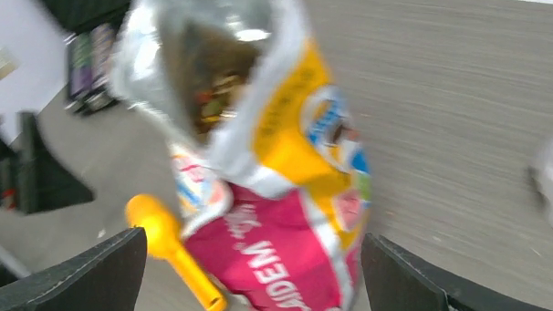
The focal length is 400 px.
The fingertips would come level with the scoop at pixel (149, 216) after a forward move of 22 cm.
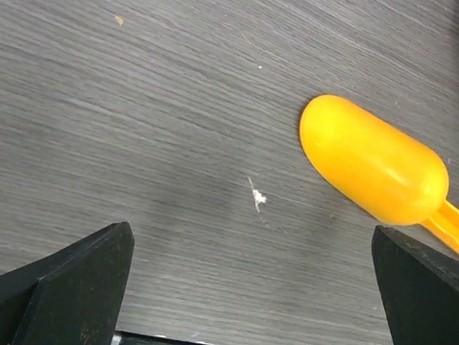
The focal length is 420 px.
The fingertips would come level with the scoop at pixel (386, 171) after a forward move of 10 cm.
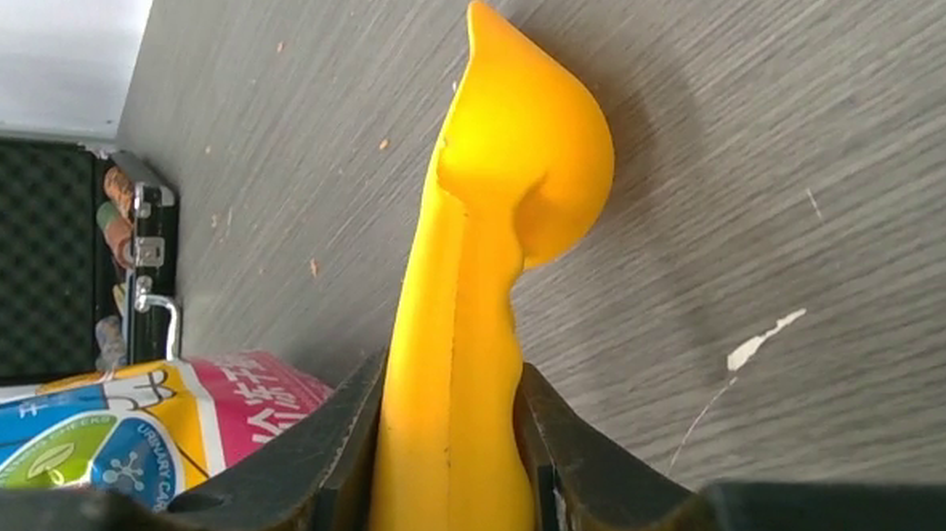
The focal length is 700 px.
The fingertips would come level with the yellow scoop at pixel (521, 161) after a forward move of 5 cm.
